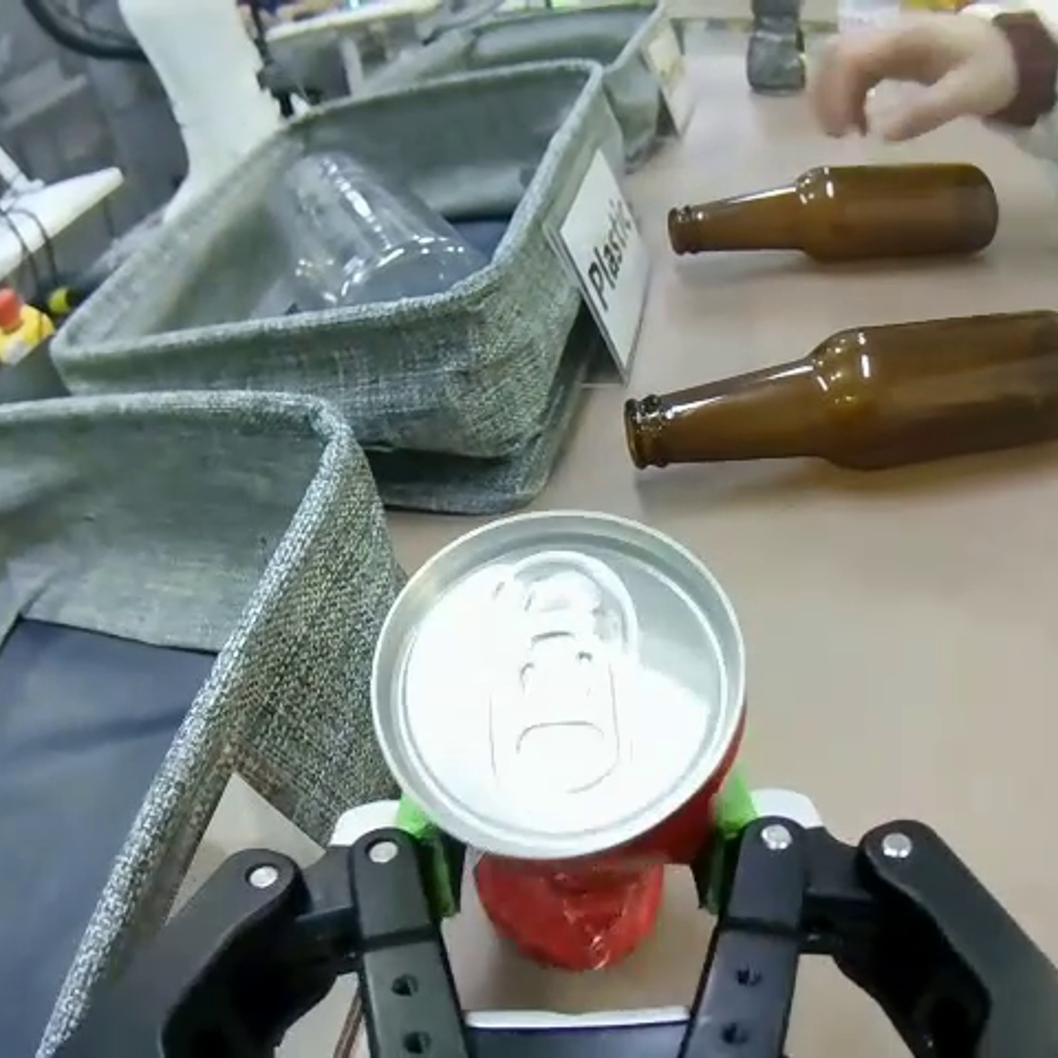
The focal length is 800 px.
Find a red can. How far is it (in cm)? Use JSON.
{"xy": [560, 662], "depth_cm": 12.1}
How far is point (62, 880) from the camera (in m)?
0.21
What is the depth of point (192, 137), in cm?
75.9
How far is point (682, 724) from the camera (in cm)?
11.6
